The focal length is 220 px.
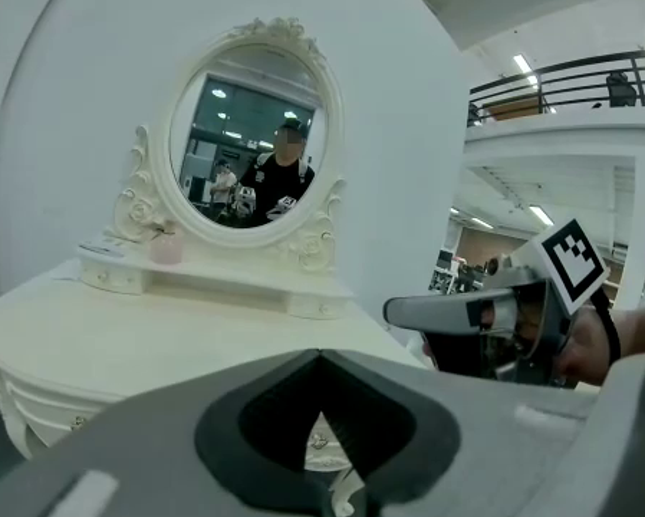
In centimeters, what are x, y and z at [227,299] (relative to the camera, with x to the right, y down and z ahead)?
(-26.0, 11.5, 56.4)

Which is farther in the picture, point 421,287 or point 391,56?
point 421,287

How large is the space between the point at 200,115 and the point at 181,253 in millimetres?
385

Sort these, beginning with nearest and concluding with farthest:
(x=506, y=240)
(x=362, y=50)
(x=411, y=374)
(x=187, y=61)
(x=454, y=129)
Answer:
(x=411, y=374) < (x=187, y=61) < (x=362, y=50) < (x=454, y=129) < (x=506, y=240)

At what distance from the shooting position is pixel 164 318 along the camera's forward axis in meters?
0.397

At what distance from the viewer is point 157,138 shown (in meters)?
0.424

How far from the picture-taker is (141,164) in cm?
43.1

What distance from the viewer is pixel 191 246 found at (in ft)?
1.771

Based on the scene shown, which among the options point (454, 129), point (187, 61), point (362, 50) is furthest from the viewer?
point (454, 129)

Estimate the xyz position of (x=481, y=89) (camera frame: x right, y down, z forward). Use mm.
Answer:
(2361, -2413, 2220)

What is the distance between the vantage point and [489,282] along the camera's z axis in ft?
0.627

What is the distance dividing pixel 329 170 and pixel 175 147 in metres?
0.447

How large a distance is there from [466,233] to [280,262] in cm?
422.8

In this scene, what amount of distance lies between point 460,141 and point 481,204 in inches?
130.13

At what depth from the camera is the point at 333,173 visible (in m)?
0.619

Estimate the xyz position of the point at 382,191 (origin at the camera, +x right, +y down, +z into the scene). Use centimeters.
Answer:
(21.1, -23.1, 71.9)

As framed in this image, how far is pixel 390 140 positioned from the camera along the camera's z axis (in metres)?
0.679

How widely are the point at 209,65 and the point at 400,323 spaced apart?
0.744 meters

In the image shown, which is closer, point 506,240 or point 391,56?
point 391,56

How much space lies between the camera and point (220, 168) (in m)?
0.546

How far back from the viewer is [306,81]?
53.9 cm

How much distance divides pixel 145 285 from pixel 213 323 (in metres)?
0.208
